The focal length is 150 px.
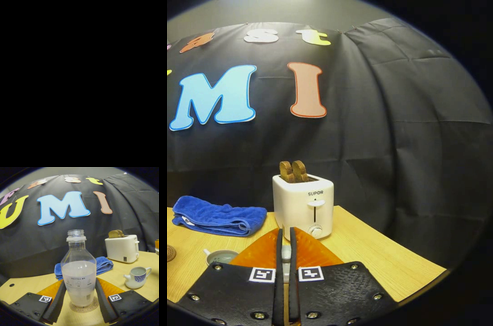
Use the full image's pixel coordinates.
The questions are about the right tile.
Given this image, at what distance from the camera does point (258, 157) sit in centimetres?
45.2

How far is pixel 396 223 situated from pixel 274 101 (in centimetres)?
71.0

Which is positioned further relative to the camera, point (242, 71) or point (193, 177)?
point (242, 71)

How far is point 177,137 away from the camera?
28.7cm

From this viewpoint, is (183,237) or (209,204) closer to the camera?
(183,237)

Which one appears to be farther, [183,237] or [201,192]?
[201,192]

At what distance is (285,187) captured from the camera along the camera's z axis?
0.972ft

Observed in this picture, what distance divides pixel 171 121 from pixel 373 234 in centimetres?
80.0

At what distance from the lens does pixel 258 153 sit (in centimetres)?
45.1

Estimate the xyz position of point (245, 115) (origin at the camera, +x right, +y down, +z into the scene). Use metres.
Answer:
(-0.273, -0.191, 0.404)

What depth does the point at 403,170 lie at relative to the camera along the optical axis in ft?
1.64

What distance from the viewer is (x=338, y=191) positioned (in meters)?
0.61

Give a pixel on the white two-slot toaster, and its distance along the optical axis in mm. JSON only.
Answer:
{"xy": [302, 206], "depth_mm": 290}

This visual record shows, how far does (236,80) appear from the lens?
1.258ft

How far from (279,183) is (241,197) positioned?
228mm

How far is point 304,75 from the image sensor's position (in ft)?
1.72

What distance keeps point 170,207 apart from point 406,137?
991mm

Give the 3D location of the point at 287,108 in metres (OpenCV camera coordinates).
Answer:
(-0.145, -0.234, 0.495)
